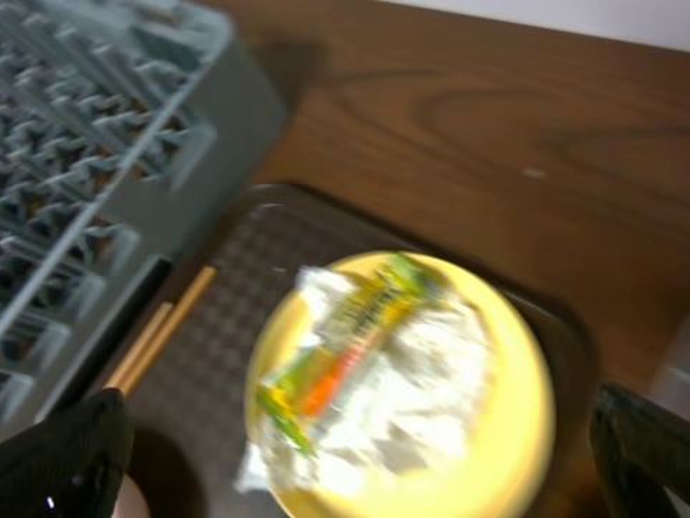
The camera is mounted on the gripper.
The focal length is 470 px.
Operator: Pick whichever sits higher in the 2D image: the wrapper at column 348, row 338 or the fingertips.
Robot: The wrapper at column 348, row 338.
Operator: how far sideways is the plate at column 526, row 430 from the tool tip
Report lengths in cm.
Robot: Right 10.0 cm.
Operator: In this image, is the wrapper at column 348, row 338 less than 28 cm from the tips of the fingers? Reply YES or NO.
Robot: YES.
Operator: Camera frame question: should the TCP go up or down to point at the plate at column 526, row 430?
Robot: Down.
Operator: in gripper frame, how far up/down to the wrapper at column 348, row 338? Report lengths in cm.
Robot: Down 10.0 cm.
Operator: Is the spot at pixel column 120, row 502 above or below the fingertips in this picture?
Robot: Below.
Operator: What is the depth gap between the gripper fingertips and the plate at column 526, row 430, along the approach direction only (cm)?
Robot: Approx. 12.9 cm.
